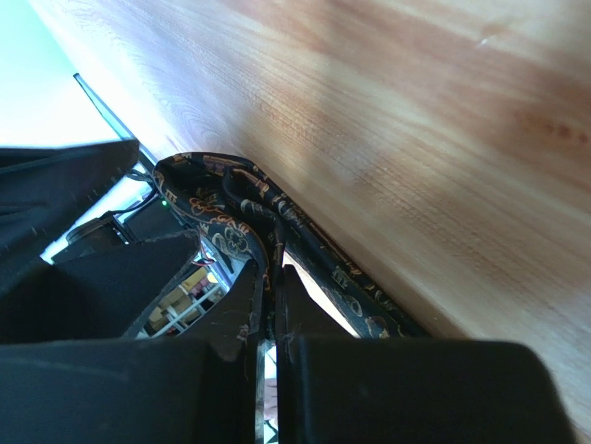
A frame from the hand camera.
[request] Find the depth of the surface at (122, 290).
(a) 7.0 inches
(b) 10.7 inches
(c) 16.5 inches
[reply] (a) 7.0 inches
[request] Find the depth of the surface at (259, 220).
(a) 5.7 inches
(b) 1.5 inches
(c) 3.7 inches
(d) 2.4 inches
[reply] (a) 5.7 inches
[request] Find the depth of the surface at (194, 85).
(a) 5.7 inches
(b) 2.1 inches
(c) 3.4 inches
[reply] (a) 5.7 inches
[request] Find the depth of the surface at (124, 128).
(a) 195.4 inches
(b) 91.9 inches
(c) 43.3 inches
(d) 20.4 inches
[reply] (d) 20.4 inches
